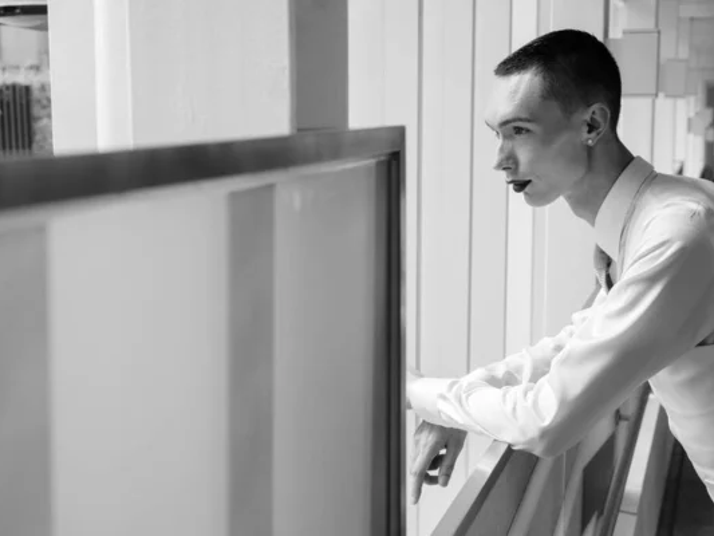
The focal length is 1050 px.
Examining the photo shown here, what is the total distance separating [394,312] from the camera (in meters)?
1.00

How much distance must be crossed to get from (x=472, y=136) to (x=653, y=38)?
3.40 feet

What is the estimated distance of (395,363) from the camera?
3.32 ft

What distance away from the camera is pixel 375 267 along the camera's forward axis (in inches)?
37.7

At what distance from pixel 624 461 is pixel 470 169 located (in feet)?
3.26

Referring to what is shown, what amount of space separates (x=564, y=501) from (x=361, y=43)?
1.30m

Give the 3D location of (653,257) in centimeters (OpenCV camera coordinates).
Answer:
(44, -1, 155)

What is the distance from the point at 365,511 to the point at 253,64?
0.47 metres

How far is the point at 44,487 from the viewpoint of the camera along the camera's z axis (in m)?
0.46

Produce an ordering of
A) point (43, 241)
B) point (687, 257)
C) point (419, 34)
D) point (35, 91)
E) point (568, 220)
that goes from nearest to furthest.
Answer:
point (43, 241) < point (687, 257) < point (419, 34) < point (568, 220) < point (35, 91)

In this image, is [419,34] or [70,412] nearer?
[70,412]

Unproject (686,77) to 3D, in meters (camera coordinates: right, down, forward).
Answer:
(2.35, -1.36, 7.47)

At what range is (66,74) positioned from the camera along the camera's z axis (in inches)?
55.5

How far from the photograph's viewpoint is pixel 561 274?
3.43m

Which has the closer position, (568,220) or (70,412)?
(70,412)

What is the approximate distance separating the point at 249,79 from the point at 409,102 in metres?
1.83

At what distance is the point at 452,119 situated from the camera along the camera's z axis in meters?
3.09

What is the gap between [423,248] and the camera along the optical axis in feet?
10.4

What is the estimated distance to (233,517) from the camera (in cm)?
66

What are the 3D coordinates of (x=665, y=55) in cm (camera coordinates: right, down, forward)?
(291, -200, 990)

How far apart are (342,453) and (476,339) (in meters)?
2.42

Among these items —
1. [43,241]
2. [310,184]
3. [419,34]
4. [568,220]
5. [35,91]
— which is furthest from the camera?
[35,91]

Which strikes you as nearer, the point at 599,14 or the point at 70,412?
the point at 70,412
